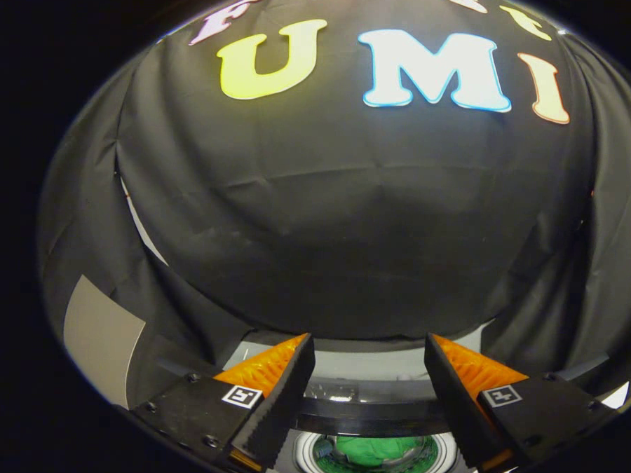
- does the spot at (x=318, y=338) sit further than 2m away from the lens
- no
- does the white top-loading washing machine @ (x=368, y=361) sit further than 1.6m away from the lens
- no
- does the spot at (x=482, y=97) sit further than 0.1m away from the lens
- yes
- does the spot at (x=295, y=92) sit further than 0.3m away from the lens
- yes
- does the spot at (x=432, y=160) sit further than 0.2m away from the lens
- yes
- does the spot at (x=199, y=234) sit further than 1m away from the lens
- no
